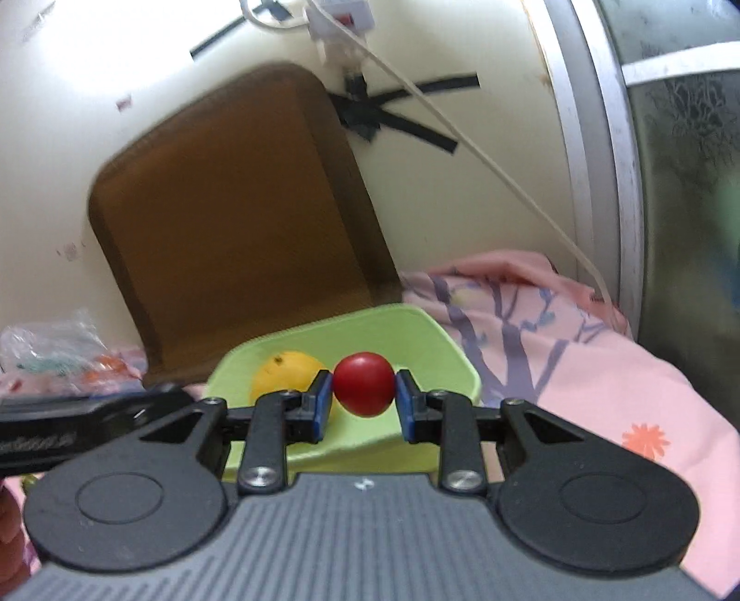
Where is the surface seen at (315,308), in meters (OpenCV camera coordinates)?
(-0.056, 0.011, 0.403)

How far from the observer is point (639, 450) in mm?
130

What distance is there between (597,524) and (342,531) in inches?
1.67

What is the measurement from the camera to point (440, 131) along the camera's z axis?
0.36 m

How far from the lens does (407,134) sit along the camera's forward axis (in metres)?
0.36

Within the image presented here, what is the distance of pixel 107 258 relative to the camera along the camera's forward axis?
1.341 feet

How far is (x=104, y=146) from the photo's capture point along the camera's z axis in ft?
1.18

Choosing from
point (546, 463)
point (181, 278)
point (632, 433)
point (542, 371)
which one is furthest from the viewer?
point (181, 278)

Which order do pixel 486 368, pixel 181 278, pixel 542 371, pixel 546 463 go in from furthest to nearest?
1. pixel 181 278
2. pixel 486 368
3. pixel 542 371
4. pixel 546 463

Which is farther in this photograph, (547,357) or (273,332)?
(273,332)

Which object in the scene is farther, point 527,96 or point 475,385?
point 527,96

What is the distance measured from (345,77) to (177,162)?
0.736 ft

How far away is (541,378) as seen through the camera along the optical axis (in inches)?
8.69

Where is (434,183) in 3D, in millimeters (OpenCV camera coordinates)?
(83, -133, 377)

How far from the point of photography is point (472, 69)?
0.33m

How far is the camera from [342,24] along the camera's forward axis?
0.26 meters

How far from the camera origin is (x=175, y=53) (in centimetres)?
31.9

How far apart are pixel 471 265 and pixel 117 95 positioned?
1.774 feet

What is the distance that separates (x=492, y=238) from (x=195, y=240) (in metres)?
0.36

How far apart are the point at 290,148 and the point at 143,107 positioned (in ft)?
0.78

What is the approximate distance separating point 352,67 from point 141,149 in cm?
28.6

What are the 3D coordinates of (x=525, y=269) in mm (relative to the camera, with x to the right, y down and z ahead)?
(179, -32, 350)

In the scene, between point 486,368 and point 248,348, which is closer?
point 486,368
